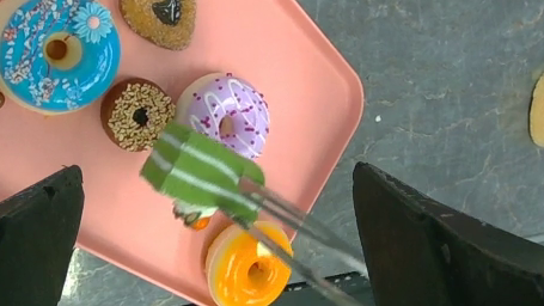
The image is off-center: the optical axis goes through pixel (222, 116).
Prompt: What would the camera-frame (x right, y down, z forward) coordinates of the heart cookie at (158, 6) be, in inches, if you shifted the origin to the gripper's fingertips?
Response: -1.4, -3.4, 5.3

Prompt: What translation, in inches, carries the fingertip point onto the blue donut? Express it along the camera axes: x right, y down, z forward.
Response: -3.3, -1.4, 3.5

